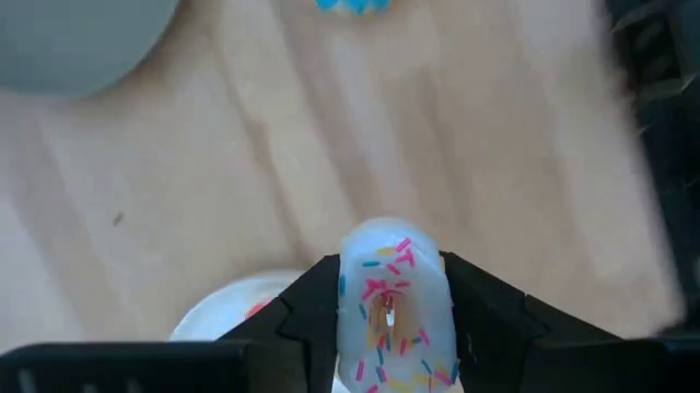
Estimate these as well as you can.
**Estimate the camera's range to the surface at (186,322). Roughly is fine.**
252 millimeters

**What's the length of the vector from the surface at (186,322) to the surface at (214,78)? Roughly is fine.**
173 millimeters

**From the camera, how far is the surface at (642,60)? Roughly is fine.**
195 millimeters

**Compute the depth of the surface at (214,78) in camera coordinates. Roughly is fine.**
236 millimeters

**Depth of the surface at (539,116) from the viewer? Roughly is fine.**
226 millimeters

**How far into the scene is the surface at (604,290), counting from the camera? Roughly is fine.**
242 millimeters

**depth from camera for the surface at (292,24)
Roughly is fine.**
228 millimeters

